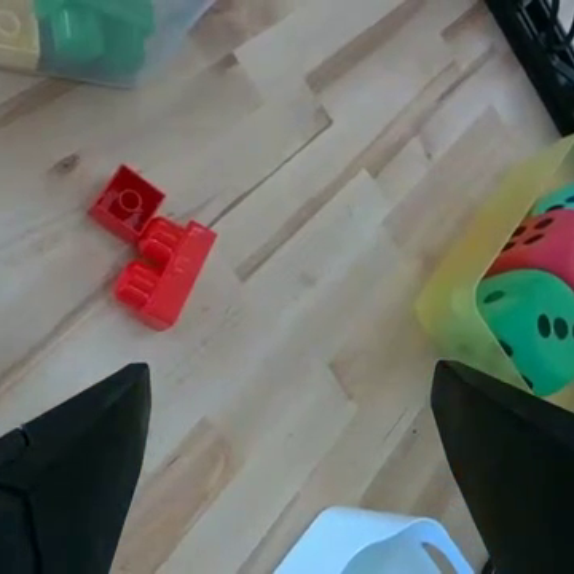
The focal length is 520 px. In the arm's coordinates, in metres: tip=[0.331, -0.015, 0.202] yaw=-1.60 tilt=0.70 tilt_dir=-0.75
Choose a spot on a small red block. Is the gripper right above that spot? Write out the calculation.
Small red block: pixel (126, 206)
Where the gripper would land: (85, 377)
Gap right in the picture ≈ 0.017 m
Gap up in the picture ≈ 0.101 m
Picture right, in the arm's axes = (cos(yaw), sin(yaw)) = (cos(-1.60), sin(-1.60)) = (-0.029, -1.000)
Picture up, in the arm's axes = (-sin(yaw), cos(yaw)) = (1.000, -0.029)
Move = gap right × picture right + gap up × picture up = 0.017 × (-0.029, -1.000) + 0.101 × (1.000, -0.029) = (0.101, -0.020) m
New position = tip + move = (0.331, -0.015) + (0.101, -0.020) = (0.432, -0.035) m
Distance to move = √(0.101² + (-0.020)²) = 0.103 m
Lined up (within 0.02 m)? 0.103 ≥ 0.02, so no
